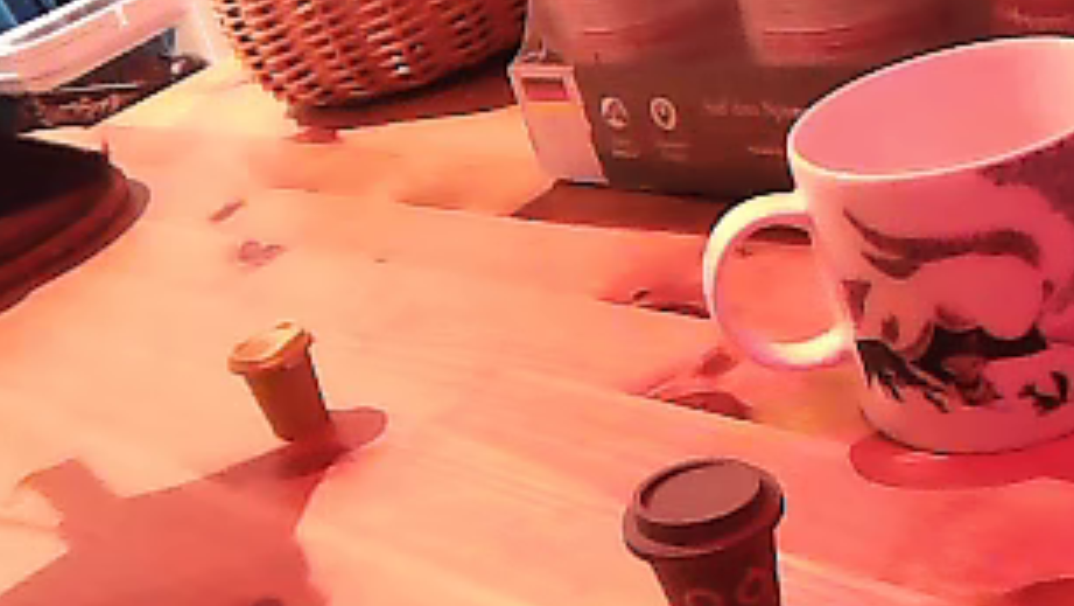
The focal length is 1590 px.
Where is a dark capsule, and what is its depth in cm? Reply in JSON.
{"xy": [708, 558], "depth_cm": 35.5}
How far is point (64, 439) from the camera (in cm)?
61.8
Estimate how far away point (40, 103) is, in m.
1.15
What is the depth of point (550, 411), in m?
0.51
